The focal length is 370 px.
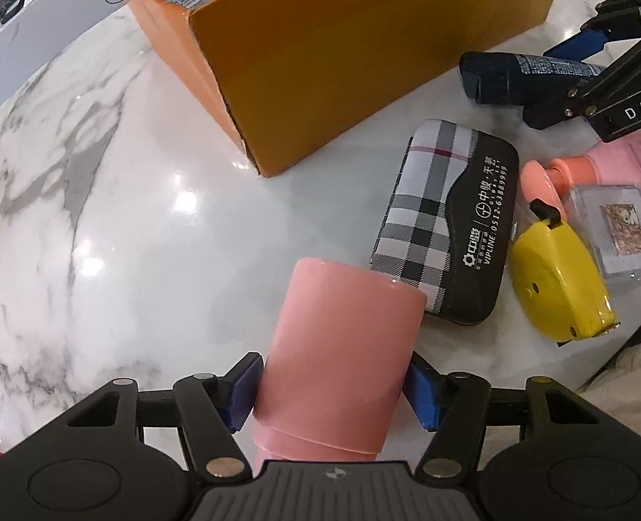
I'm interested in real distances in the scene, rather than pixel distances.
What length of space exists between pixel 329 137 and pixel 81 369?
8.08 inches

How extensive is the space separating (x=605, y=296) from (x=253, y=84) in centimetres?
16.7

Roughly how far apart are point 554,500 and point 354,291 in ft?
0.285

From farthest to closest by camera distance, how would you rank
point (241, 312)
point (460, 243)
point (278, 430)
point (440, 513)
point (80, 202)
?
1. point (80, 202)
2. point (241, 312)
3. point (460, 243)
4. point (278, 430)
5. point (440, 513)

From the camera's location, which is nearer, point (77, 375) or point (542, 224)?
point (542, 224)

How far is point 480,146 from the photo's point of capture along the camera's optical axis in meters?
0.172

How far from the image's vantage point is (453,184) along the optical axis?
166 millimetres

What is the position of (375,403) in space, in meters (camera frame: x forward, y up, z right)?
(0.112, -0.046, 0.017)

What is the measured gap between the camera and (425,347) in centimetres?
16.5

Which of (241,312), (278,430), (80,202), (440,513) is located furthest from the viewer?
(80,202)

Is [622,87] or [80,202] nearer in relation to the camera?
[622,87]

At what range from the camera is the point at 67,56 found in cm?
32.5

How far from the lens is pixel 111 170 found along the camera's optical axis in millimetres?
233

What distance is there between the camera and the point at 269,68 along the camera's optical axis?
0.458 feet

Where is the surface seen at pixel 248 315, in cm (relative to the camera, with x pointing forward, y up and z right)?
(18.2, -2.8, -3.6)

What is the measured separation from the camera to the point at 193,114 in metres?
0.237

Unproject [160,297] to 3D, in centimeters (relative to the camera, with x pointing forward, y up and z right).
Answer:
(19.3, -2.0, -9.0)

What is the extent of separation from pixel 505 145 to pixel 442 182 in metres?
0.046

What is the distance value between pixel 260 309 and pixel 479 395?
0.396 ft

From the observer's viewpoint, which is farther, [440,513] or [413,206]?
[413,206]

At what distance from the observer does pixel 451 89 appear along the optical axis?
0.213m

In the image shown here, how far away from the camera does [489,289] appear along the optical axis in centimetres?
15.1

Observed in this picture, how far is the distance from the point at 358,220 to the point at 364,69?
8.1 centimetres
